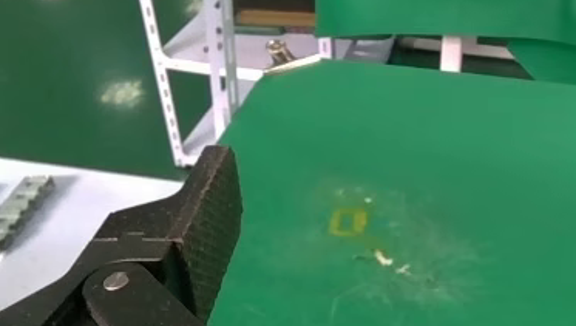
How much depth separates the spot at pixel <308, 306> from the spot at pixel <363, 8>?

around 813 mm

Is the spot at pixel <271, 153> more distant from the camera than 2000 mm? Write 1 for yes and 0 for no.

0

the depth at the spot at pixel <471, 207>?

around 595 mm

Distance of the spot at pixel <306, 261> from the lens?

around 555 mm

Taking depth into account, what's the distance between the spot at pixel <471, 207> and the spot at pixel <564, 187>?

around 98 mm

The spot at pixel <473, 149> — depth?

around 664 mm

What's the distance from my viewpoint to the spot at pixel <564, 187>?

around 608 mm

